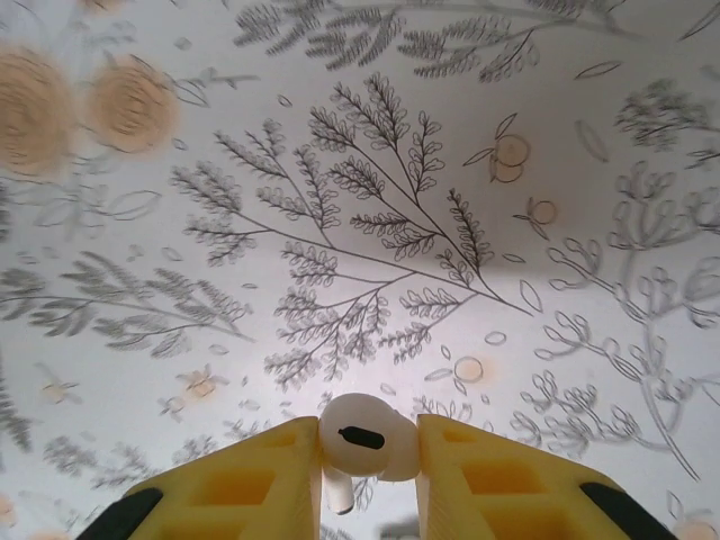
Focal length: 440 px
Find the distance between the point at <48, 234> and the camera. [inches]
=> Approximately 6.1 in.
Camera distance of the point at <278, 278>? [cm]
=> Approximately 14.6 cm.
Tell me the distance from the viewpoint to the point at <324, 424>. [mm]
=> Approximately 84 mm.
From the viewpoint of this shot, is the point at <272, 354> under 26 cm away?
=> Yes.
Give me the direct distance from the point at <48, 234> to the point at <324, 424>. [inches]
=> Approximately 5.3 in.
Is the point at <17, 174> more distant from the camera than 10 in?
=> No.
